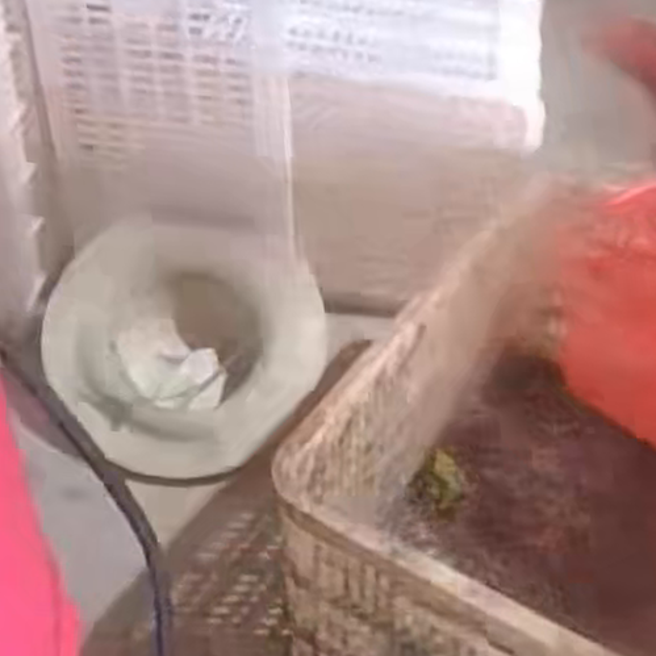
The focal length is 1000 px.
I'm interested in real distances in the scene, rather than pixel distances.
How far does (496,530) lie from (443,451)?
0.326 feet

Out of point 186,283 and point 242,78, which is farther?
point 186,283

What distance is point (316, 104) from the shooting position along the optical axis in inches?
43.01

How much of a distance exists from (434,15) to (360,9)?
90mm

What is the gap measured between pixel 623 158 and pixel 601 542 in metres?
0.789

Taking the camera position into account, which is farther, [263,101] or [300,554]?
[263,101]

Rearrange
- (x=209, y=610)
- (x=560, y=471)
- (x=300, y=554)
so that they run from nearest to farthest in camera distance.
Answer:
(x=300, y=554) → (x=209, y=610) → (x=560, y=471)

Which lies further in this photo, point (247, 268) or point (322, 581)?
point (247, 268)

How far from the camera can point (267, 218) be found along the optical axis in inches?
45.66

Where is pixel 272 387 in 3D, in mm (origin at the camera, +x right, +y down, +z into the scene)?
(-60, 63, 1092)

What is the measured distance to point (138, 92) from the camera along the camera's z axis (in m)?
1.081

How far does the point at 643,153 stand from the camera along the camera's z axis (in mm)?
1600

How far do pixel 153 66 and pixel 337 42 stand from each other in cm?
20.2

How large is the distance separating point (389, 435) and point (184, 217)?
405mm

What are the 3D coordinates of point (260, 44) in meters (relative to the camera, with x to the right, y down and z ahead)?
(-0.069, -0.292, 1.016)

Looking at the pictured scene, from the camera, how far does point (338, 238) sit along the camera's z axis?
1201 mm

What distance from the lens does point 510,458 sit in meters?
1.090

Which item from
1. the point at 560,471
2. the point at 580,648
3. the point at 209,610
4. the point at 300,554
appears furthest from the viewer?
the point at 560,471

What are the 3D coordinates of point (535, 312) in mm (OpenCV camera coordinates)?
(228, -18, 1098)

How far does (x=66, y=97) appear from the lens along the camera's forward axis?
1.093 metres

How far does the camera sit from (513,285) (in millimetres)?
1094

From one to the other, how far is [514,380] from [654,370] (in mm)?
173

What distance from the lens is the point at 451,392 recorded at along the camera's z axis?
109.6cm
